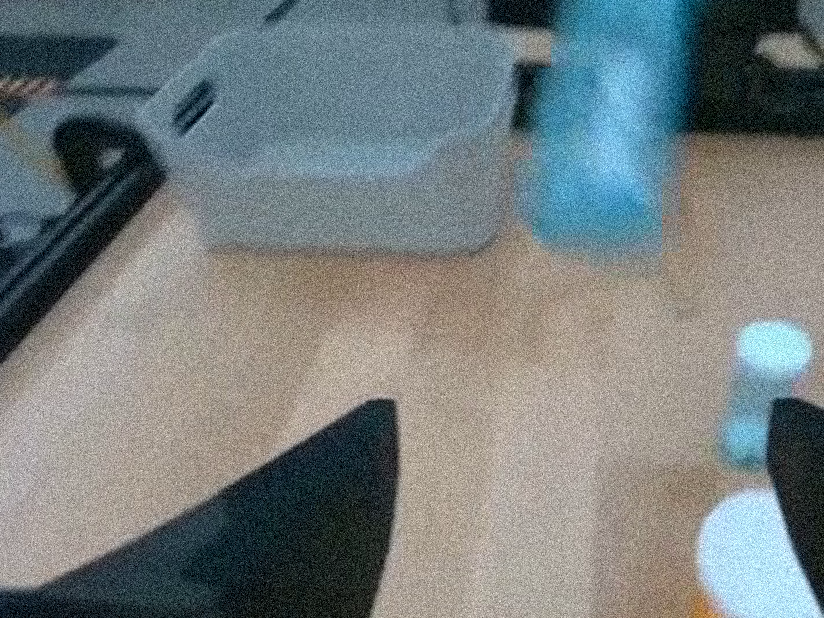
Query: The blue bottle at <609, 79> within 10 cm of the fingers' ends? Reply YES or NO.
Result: YES
